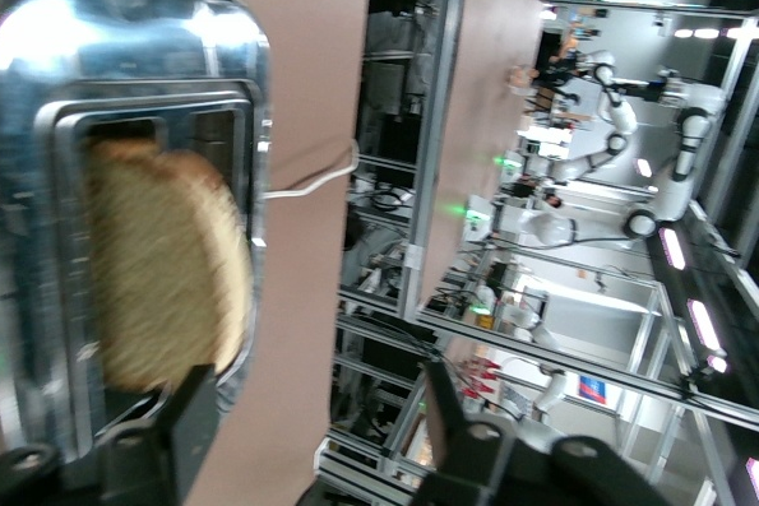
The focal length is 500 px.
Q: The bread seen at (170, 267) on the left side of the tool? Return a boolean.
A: true
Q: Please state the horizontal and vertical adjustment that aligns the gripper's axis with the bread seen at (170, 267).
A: left 60 mm, up 31 mm
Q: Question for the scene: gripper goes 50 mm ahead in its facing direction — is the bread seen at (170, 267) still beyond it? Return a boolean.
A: false
